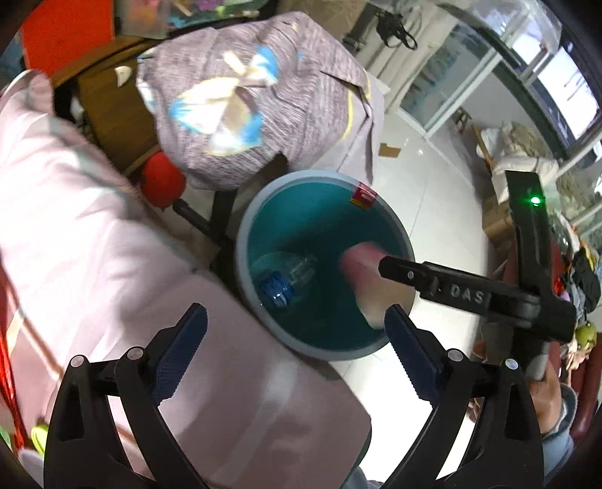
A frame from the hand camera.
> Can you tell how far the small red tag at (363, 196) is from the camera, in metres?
0.31 metres.
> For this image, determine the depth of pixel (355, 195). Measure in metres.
0.32 metres.
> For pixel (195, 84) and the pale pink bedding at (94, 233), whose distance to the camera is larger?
Pixel (195, 84).
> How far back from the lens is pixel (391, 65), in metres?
0.87 metres.
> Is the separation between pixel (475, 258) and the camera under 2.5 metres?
Yes.
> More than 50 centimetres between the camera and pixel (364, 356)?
No.
